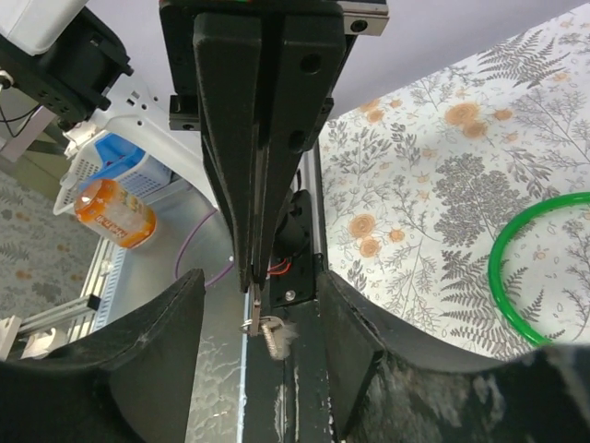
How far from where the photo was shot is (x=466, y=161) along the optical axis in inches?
21.67

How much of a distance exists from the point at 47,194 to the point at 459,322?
8.083ft

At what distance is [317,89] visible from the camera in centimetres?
14.3

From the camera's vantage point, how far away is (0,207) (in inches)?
76.58

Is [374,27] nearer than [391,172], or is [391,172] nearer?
[374,27]

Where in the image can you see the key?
(256,318)

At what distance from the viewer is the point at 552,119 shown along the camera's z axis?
522 millimetres

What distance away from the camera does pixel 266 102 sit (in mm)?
148

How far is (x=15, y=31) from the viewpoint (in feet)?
1.033

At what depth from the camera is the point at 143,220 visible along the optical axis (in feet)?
2.657

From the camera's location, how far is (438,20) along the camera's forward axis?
666 millimetres

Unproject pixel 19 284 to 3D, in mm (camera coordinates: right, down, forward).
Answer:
(-1396, 320, 1899)

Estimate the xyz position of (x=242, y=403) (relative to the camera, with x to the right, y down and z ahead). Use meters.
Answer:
(-0.068, 0.236, 0.507)

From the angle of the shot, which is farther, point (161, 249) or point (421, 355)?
point (161, 249)

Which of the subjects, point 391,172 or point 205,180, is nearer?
point 205,180

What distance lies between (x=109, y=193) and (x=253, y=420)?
1.659 ft

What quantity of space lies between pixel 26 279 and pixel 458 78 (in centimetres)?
214.7

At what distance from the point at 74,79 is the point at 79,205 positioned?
0.438m
